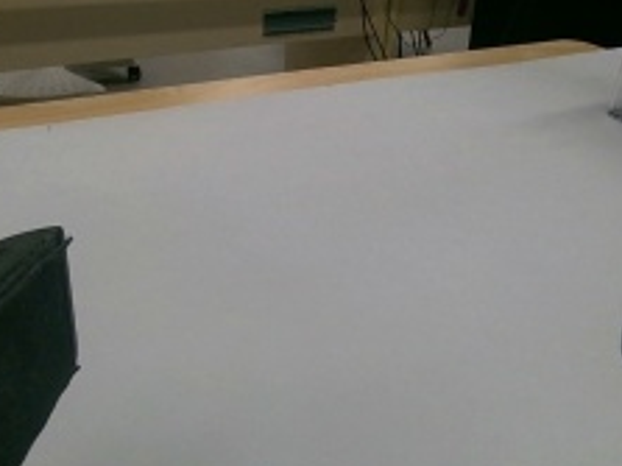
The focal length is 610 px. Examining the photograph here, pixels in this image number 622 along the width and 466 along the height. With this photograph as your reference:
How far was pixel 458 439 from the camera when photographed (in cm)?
20.0

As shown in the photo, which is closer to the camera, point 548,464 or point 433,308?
point 548,464

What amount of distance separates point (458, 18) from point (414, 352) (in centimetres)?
175.4

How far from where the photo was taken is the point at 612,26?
119.5 centimetres

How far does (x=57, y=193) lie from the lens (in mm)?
312

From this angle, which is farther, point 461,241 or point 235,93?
point 235,93

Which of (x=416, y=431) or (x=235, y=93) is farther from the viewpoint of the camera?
(x=235, y=93)

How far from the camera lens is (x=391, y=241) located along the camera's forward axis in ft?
0.965

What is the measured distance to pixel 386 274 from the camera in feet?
0.893

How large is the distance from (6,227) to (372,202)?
18.4 cm

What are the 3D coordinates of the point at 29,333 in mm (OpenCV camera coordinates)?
(-37, 13, 78)

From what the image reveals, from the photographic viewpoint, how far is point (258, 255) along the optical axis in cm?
27.8

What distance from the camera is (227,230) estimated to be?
0.966ft

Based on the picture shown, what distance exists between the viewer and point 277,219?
30.6cm

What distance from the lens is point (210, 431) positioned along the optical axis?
195mm

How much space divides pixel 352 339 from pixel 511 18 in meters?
1.348

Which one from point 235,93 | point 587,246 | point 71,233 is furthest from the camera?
point 235,93

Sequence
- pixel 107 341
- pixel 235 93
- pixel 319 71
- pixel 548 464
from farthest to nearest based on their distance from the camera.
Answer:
pixel 319 71 → pixel 235 93 → pixel 107 341 → pixel 548 464

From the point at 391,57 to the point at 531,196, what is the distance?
1.513 meters

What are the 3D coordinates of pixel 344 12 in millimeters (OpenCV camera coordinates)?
(89, -596, 1623)

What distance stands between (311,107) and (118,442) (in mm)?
297

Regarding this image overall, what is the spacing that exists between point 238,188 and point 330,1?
1391mm

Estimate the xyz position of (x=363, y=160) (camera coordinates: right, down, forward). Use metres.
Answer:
(0.031, -0.044, 0.367)
